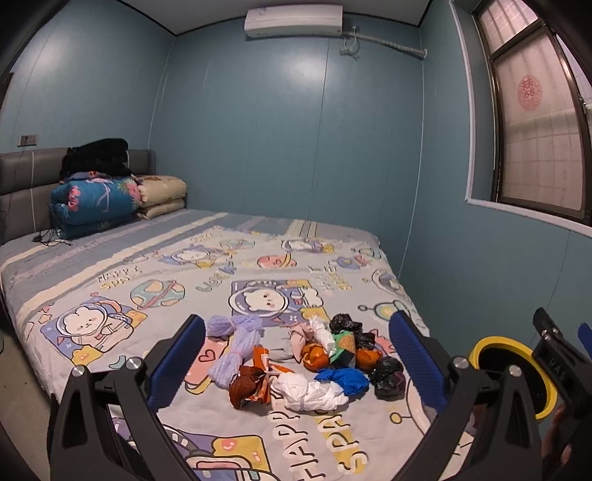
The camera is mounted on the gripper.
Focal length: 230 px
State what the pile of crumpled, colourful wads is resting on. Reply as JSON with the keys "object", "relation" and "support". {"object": "pile of crumpled colourful wads", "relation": "on", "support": "bed"}
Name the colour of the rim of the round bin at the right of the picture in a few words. Yellow
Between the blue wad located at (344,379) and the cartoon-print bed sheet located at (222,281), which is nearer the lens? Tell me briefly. Looks like the blue wad.
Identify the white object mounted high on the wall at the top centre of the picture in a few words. An air conditioner
